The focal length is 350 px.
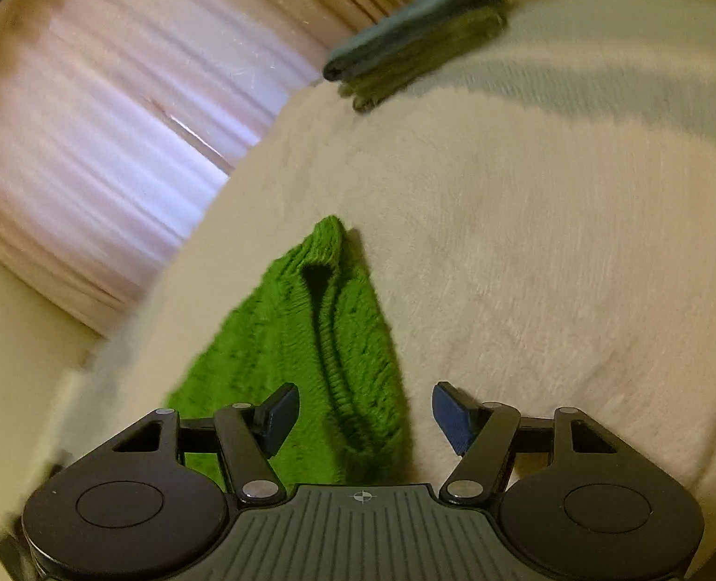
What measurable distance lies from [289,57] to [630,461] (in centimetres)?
201.3

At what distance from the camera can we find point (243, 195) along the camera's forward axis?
2.573 ft

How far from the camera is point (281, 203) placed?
48.8 cm

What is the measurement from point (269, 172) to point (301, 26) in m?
1.414

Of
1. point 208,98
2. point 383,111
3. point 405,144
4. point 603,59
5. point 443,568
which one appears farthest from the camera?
point 208,98

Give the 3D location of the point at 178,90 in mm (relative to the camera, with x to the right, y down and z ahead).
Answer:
(-949, -1063, 1444)

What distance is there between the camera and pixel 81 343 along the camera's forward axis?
1694 mm

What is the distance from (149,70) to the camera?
4.366ft

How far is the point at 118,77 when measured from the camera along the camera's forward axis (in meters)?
1.277

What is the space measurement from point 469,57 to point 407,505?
0.440 meters

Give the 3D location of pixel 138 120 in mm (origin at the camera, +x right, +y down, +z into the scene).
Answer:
(-1181, -924, 1443)

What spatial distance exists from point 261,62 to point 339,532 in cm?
199.2

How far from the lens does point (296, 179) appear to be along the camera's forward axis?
506 mm

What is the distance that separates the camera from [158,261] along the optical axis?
6.117ft

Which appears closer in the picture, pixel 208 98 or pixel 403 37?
pixel 403 37

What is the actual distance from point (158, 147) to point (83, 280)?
3.165 feet

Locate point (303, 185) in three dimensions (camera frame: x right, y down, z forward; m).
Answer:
(-0.075, -0.145, 0.461)

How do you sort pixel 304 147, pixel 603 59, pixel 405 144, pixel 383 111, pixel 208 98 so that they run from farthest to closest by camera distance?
pixel 208 98 > pixel 304 147 > pixel 383 111 > pixel 405 144 > pixel 603 59

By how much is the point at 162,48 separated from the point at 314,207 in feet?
5.864

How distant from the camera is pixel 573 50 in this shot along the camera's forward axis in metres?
0.185

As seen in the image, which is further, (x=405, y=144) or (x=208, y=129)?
(x=208, y=129)

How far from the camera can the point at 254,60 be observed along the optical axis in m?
1.498

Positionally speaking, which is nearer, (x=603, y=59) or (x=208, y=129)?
(x=603, y=59)
